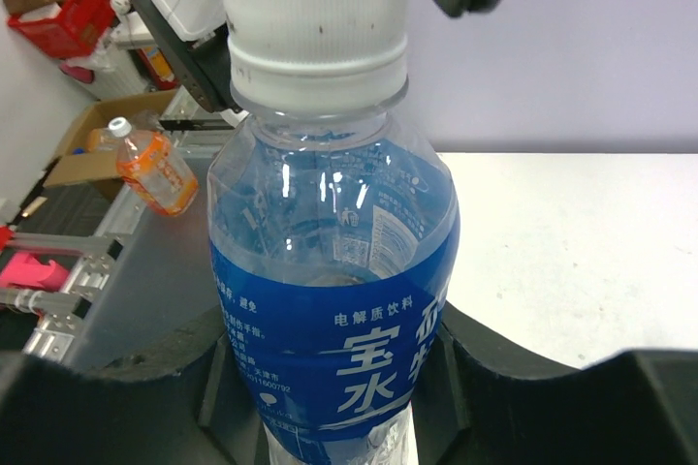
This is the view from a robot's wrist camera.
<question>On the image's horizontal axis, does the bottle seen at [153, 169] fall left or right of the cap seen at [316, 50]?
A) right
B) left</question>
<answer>B</answer>
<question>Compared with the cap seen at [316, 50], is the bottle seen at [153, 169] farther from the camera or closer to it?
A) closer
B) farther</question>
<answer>B</answer>
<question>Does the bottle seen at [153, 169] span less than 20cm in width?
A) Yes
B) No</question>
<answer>A</answer>
